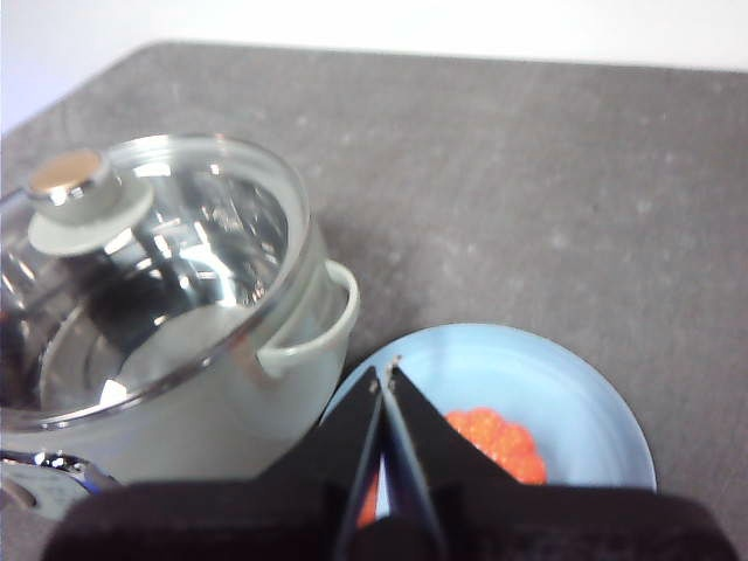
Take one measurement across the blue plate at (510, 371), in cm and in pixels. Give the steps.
Actual size ≈ 17.8 cm
Edge pixels: (375, 354), (646, 442)
Apparent size = √((646 − 375)² + (442 − 354)²) = 285 px
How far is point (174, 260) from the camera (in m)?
0.421
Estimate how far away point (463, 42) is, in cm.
73.2
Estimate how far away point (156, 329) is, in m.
0.442
